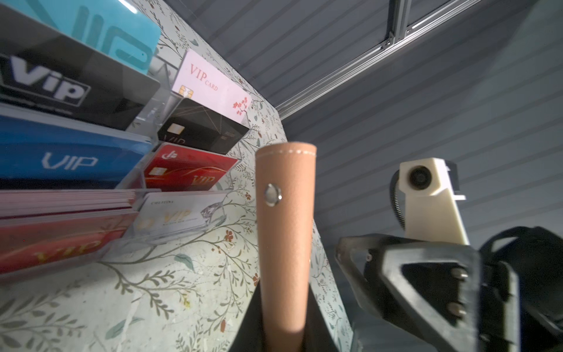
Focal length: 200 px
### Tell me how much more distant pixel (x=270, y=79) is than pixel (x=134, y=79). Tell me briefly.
Close to 0.533 metres.

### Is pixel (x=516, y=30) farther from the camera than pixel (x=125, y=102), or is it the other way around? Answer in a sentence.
That's pixel (x=516, y=30).

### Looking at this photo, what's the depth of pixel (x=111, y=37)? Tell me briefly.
Around 0.108 metres.

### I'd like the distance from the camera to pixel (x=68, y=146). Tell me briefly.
Estimated at 0.099 metres.

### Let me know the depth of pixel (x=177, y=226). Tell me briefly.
Approximately 0.189 metres.

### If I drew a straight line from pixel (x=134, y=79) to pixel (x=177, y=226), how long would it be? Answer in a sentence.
It's about 0.123 metres.

